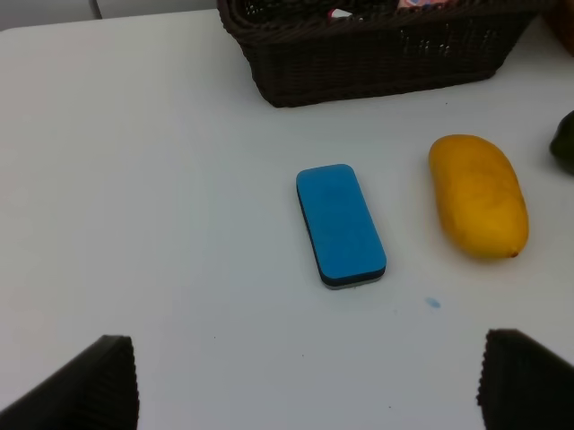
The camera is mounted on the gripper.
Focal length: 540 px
- Estimate how far from the lens pixel x=212, y=58 is.
A) 0.186 m
B) 0.987 m
C) 0.565 m
D) 0.324 m
- C
- Nearer to camera: pixel x=413, y=349, or pixel x=255, y=59?
A) pixel x=255, y=59
B) pixel x=413, y=349
- B
- how far between pixel x=517, y=28 and pixel x=451, y=219
A) 0.201 m
B) 0.365 m
- A
